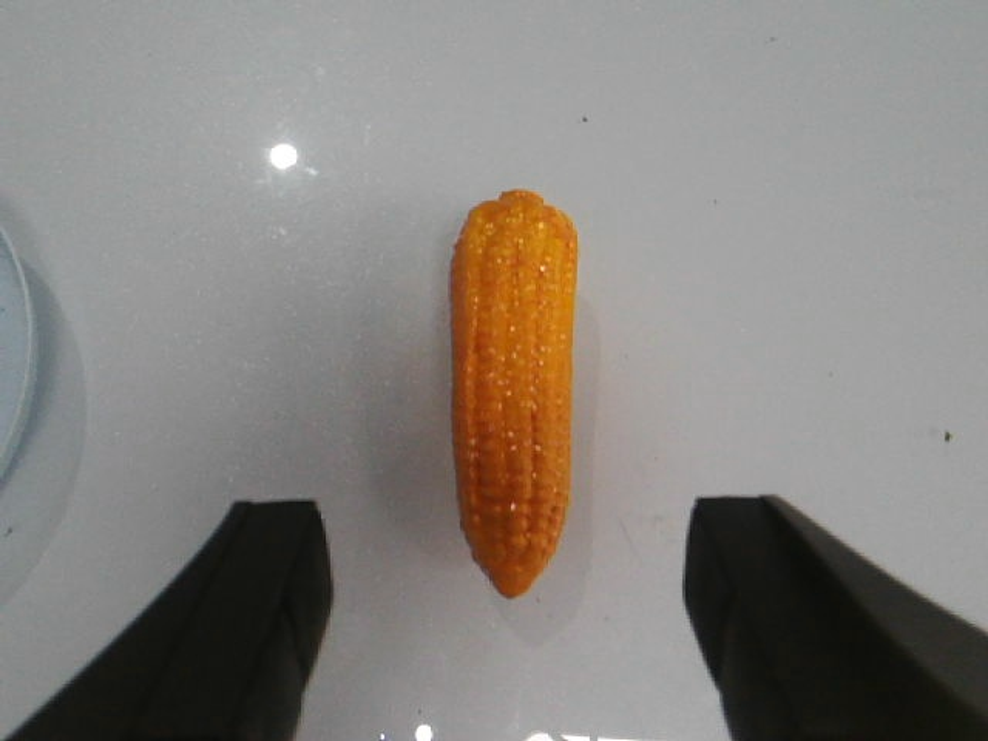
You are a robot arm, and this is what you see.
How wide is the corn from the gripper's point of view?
Approximately 4.0 centimetres.
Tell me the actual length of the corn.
Approximately 13.9 centimetres.
